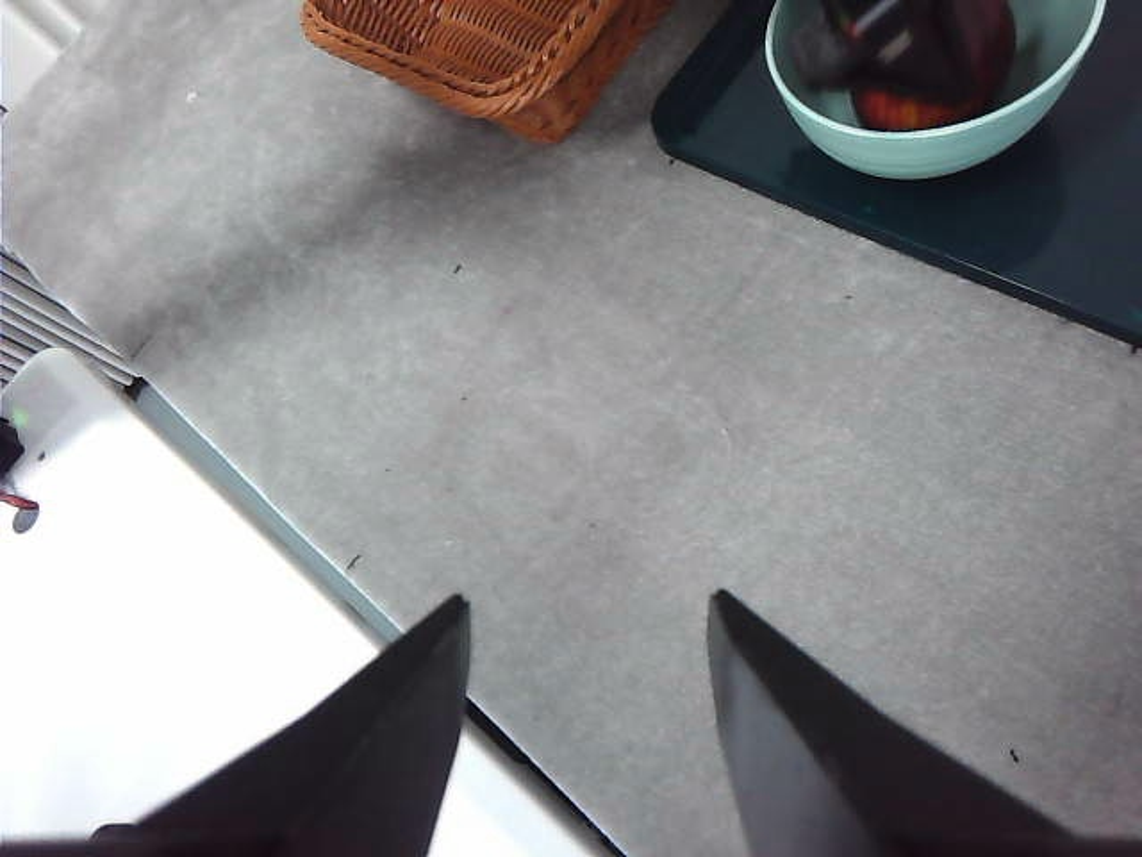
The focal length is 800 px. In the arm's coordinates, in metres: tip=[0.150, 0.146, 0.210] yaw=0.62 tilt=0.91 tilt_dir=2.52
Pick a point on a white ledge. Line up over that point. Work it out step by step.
White ledge: at (161, 681)
Where the gripper would land: (793, 746)
Gap right in the image ≈ -0.290 m
Gap up in the image ≈ 0.035 m
Image right, in the arm's axes = (cos(yaw), sin(yaw)) = (cos(0.62), sin(0.62)) = (0.814, 0.581)
Image up, in the arm's axes = (-sin(yaw), cos(yaw)) = (-0.581, 0.814)
Move = gap right × image right + gap up × image up = -0.290 × (0.814, 0.581) + 0.035 × (-0.581, 0.814) = (-0.256, -0.140) m
Goal = tip + move = (0.150, 0.146) + (-0.256, -0.140) = (-0.106, 0.006) m
Distance to move = √((-0.256)² + (-0.140)²) = 0.292 m
Lined up before the move (within 0.02 m)? 0.292 ≥ 0.02, so no
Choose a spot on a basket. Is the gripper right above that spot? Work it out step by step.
Basket: at (480, 50)
Where the gripper would land: (793, 746)
Gap right in the image ≈ -0.132 m
Gap up in the image ≈ 0.372 m
Image right, in the arm's axes = (cos(yaw), sin(yaw)) = (cos(0.62), sin(0.62)) = (0.814, 0.581)
Image up, in the arm's axes = (-sin(yaw), cos(yaw)) = (-0.581, 0.814)
Move = gap right × image right + gap up × image up = -0.132 × (0.814, 0.581) + 0.372 × (-0.581, 0.814) = (-0.324, 0.226) m
Goal = tip + move = (0.150, 0.146) + (-0.324, 0.226) = (-0.174, 0.372) m
Distance to move = √((-0.324)² + 0.226²) = 0.395 m
Lined up (within 0.02 m)? 0.395 ≥ 0.02, so no
